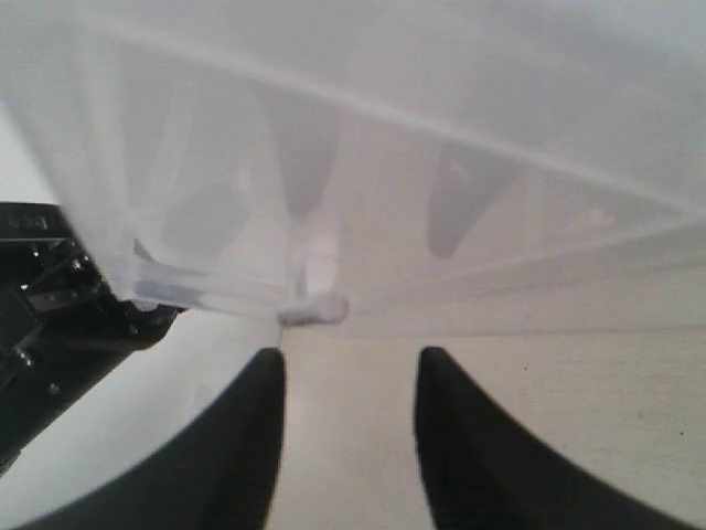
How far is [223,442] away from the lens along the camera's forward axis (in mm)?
79

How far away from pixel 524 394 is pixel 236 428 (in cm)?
25.3

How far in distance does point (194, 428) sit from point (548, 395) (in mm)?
244

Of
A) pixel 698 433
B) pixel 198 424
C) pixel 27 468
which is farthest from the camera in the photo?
pixel 27 468

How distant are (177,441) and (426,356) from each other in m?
0.052

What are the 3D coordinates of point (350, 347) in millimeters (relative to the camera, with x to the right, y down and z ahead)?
(-1, 115, 591)

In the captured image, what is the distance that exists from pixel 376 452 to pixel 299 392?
29.2 centimetres

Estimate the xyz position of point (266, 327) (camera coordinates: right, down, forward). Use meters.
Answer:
(-0.144, 0.146, 0.921)

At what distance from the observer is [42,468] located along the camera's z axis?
2.528ft

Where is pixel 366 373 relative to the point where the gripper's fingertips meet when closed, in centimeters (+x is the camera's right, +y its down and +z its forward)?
(1.6, 9.6, 40.6)

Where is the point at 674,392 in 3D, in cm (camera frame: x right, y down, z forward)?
(12.9, 6.0, 21.8)

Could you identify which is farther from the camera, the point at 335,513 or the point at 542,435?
the point at 335,513

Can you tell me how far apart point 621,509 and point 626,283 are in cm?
21.9

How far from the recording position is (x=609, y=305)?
0.264 metres

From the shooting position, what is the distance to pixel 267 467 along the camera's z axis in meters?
0.108

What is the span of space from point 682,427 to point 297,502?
49.2 cm

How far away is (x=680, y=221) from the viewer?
0.222 metres

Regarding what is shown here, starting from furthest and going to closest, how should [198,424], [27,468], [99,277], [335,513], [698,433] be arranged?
[27,468] → [335,513] → [99,277] → [698,433] → [198,424]

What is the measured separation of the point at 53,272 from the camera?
263 millimetres

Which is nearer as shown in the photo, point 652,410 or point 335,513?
point 652,410

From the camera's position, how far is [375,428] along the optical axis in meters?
0.471

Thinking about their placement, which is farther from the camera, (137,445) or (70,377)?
(137,445)

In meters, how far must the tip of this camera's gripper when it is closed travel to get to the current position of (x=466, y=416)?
0.038

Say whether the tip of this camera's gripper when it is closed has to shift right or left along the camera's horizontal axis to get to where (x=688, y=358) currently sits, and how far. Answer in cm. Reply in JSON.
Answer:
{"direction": "right", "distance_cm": 13.4}

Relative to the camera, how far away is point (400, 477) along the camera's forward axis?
0.406 metres

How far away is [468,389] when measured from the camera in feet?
0.317

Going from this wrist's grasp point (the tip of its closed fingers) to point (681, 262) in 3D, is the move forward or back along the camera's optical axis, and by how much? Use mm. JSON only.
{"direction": "forward", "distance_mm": 111}
